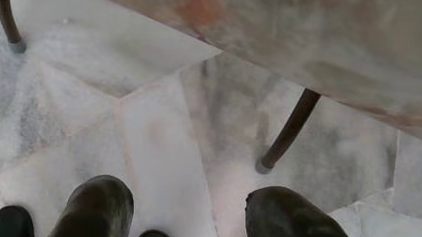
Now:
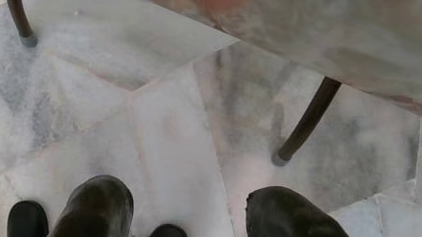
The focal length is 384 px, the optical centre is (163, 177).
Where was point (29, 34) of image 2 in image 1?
[18, 40]
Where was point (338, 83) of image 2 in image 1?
[317, 95]
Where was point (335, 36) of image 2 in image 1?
[312, 50]
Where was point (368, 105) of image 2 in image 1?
[349, 115]
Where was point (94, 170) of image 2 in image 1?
[81, 175]
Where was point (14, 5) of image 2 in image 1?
[3, 10]
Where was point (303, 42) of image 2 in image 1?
[282, 55]
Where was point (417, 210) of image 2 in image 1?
[395, 217]
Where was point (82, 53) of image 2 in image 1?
[70, 60]
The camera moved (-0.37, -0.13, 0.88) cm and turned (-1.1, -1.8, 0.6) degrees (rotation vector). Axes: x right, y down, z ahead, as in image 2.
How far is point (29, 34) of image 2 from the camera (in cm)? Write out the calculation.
Same point in image 1: (18, 40)
Lens distortion: small
Without the rotation = (18, 40) rotated by (1.1, 1.8, -0.6) degrees = (29, 35)
Parallax in y = 35 - 34 = 1 px, too small to triangulate
Depth ≈ 63.6 cm
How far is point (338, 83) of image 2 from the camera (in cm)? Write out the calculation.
Same point in image 1: (317, 95)
Lens distortion: small
Without the rotation = (317, 95) rotated by (1.1, 1.8, -0.6) degrees = (331, 84)
Parallax in x = 331 - 338 = -7 px, too small to triangulate
Depth ≈ 43.4 cm
